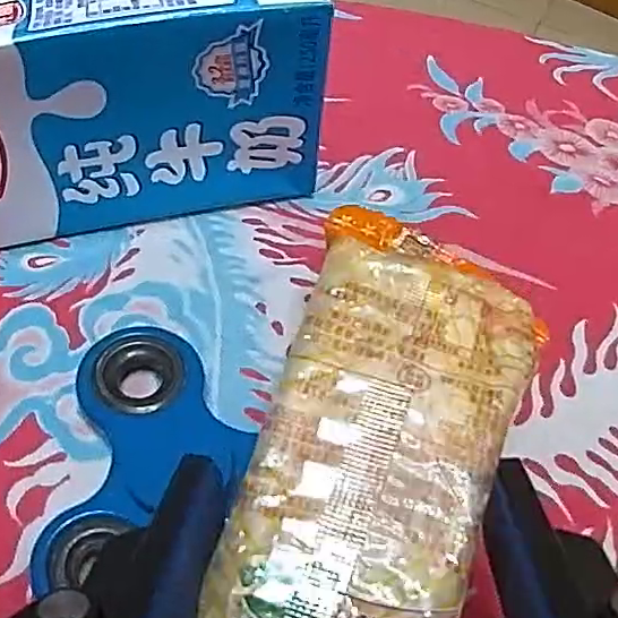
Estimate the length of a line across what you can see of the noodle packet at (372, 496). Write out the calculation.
Actual size ≈ 3.8 cm
Edge pixels: (248, 470), (482, 520)
Size in pixels = √((482 − 248)² + (520 − 470)²) = 239 px
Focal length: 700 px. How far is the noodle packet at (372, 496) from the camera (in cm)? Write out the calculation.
Distance = focal length × actual size ÷ size in pixels = 700 × 3.8 ÷ 239 = 11.1 cm
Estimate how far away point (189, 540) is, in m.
0.098
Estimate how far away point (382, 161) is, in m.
0.219
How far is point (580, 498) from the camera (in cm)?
15.0
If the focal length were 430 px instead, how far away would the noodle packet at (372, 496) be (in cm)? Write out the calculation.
Distance = focal length × actual size ÷ size in pixels = 430 × 3.8 ÷ 239 = 6.8 cm
